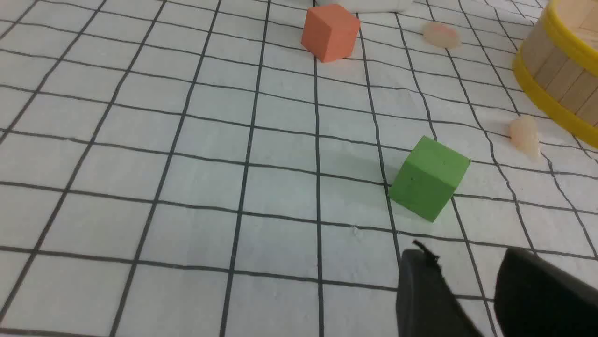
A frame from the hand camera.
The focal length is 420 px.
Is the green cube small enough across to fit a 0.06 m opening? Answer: Yes
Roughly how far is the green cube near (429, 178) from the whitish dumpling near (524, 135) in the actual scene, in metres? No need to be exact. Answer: 0.16 m
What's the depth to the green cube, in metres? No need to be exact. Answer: 0.26 m
